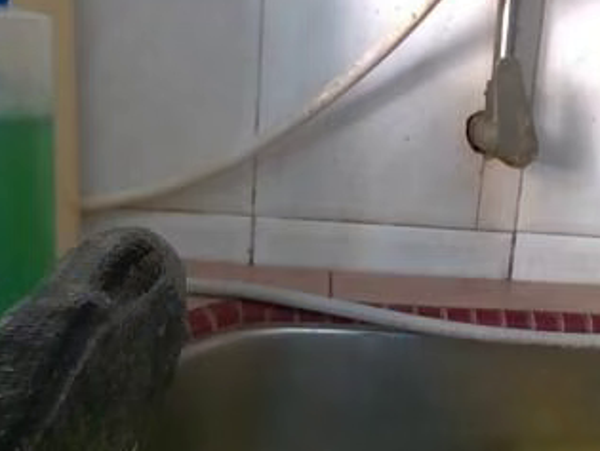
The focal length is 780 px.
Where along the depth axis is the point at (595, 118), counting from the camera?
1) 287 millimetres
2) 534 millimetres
2
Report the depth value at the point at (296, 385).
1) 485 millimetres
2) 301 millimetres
1
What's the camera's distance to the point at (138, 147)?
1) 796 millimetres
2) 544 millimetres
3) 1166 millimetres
2
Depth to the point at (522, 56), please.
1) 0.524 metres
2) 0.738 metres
1
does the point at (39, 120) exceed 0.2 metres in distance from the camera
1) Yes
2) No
1
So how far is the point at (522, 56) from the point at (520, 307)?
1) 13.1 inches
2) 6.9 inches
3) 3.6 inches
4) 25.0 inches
2
